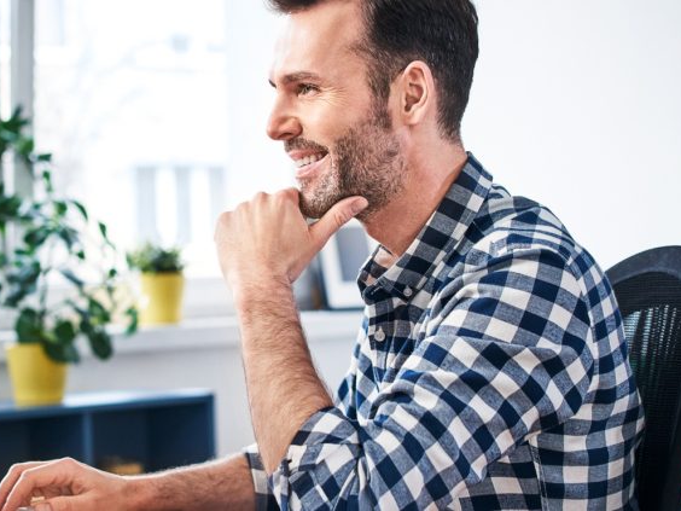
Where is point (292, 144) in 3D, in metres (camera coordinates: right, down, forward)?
(-0.06, -0.14, 1.56)

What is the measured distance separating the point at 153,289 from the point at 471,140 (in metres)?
1.03

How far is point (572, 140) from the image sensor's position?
11.4ft

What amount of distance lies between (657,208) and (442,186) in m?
1.87

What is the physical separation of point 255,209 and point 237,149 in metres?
2.78

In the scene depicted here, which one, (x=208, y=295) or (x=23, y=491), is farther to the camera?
(x=208, y=295)

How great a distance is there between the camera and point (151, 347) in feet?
11.8

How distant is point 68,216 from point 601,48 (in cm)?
157

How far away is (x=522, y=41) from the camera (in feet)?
11.8

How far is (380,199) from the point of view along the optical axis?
1515 mm

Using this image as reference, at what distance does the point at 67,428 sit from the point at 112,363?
1.57 feet

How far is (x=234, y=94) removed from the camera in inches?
168

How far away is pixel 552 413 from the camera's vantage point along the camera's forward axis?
123 centimetres

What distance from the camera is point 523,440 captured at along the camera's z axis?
1.24 metres

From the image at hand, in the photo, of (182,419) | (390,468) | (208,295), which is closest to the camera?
(390,468)

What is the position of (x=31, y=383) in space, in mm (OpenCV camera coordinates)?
(-754, 315, 3022)

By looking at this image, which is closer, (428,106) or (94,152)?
(428,106)

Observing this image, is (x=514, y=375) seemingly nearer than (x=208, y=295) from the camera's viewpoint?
Yes

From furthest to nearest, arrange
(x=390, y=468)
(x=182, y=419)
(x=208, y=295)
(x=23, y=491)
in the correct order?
(x=208, y=295)
(x=182, y=419)
(x=23, y=491)
(x=390, y=468)

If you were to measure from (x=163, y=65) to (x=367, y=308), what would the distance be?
2.72 meters

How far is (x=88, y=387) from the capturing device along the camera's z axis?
3513 millimetres

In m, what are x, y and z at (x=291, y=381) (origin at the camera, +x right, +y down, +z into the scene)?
(-0.05, 0.13, 1.31)

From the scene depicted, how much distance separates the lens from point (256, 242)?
148cm
